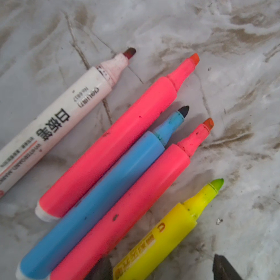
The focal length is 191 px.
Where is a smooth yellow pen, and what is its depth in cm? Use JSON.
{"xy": [154, 247], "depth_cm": 9.9}
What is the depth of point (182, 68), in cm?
11.2
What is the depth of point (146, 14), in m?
0.126
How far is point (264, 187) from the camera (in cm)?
11.7
